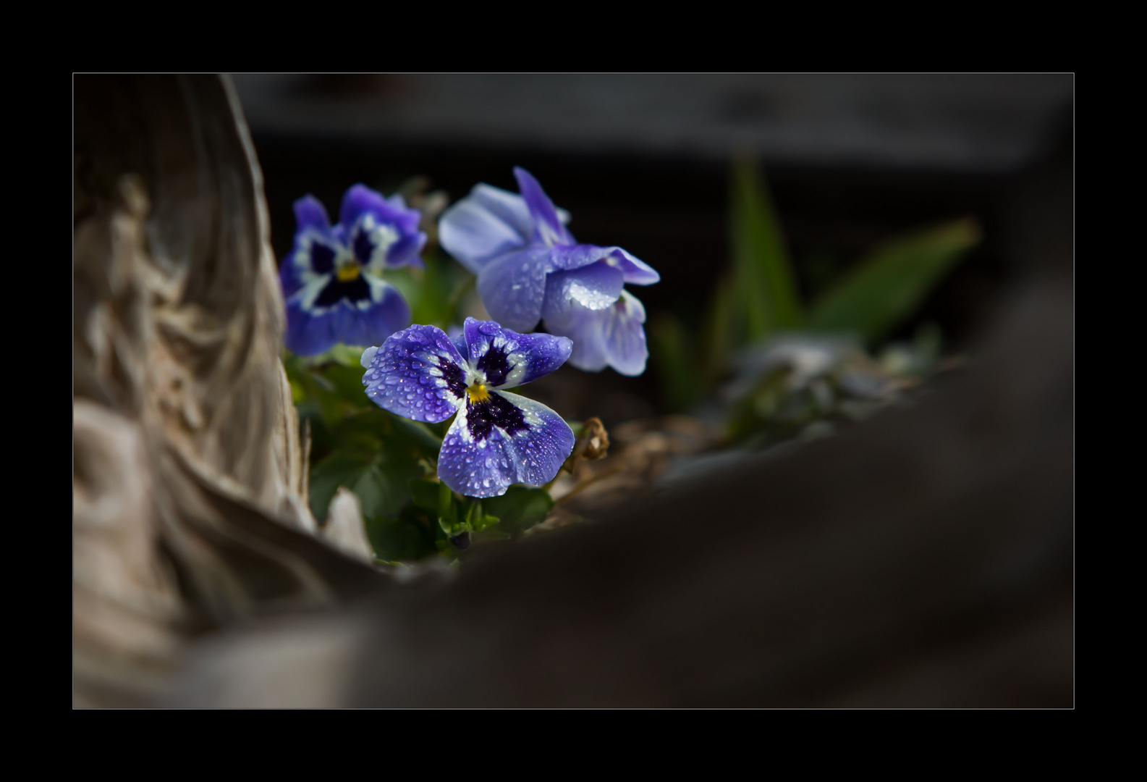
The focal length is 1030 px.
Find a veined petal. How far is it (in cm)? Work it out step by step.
Location: (503, 446)
Opposite edges: (438, 463), (569, 427)
Size in pixels = √((569 - 438)² + (463 - 427)²) = 136 px
Actual size ≈ 3.0 cm
Distance from the camera = focal length × actual size / size in pixels = 1030 × 3.0 / 136 = 22.7 cm
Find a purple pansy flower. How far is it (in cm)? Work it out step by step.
Location: (548, 274)
Opposite edges: (459, 202), (647, 352)
Size in pixels = √((647 - 459)² + (352 - 202)²) = 241 px
Actual size ≈ 6.0 cm
Distance from the camera = focal length × actual size / size in pixels = 1030 × 6.0 / 241 = 25.6 cm
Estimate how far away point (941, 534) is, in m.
0.174
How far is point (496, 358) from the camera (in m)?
0.233
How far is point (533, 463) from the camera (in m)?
0.228
